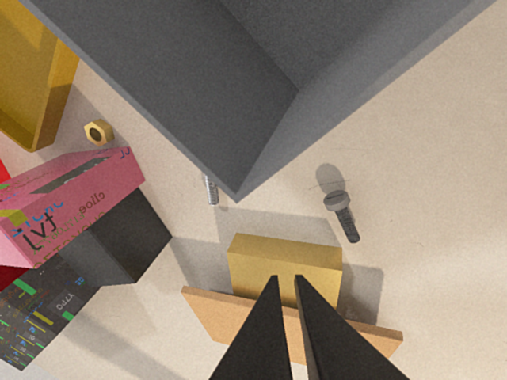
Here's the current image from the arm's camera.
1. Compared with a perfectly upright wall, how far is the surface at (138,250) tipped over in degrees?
0°
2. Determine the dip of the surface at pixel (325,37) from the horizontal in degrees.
0°
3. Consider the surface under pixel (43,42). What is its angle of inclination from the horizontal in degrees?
0°
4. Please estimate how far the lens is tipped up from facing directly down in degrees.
36°
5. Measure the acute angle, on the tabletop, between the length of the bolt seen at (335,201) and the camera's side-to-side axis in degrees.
60°
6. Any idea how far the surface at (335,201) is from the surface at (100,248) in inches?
6.2 inches
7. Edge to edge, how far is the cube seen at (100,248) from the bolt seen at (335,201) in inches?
5.4 inches
